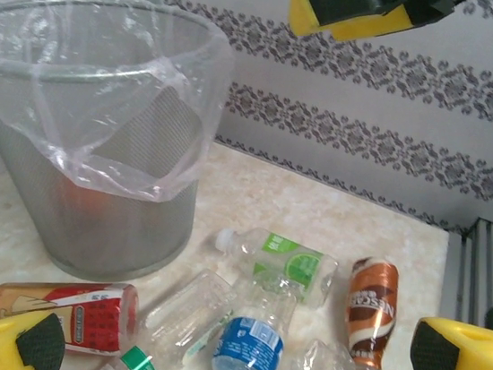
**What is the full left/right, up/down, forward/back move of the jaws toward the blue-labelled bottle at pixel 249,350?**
right: 13 millimeters, down: 200 millimeters, forward: 169 millimeters

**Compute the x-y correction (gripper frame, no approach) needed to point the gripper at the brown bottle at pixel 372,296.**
right: 156 millimeters, down: 201 millimeters

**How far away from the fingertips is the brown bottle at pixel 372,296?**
354 millimeters

